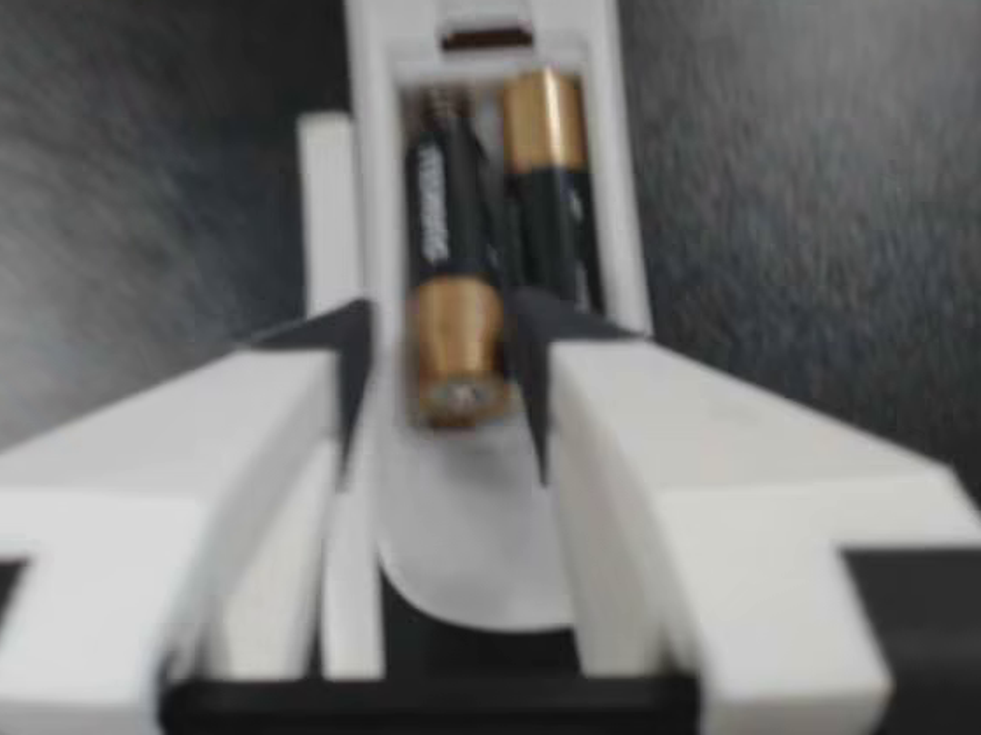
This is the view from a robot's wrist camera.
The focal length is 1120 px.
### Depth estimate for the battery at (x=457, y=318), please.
16 cm.

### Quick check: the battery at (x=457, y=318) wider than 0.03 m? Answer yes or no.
No.

